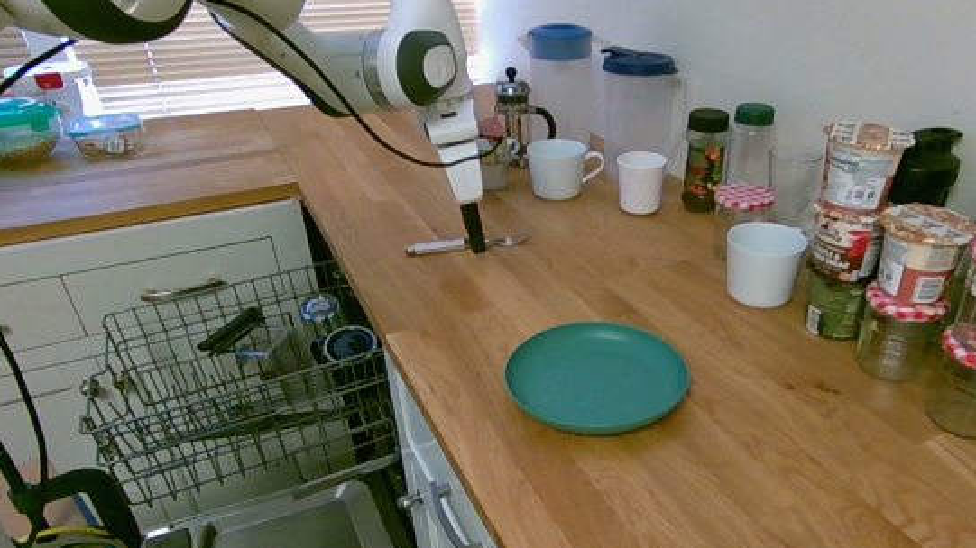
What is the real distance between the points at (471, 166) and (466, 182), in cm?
2.2
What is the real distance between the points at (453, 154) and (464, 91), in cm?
9.1
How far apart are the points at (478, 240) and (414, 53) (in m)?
0.281
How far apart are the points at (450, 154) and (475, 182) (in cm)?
4.8
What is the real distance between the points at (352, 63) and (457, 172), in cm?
17.4
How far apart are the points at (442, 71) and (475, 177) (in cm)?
13.4
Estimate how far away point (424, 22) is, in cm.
83.3
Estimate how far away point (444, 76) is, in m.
0.843
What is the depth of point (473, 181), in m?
0.907
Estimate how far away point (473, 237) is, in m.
0.997
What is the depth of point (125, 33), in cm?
46.6
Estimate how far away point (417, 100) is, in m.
0.823
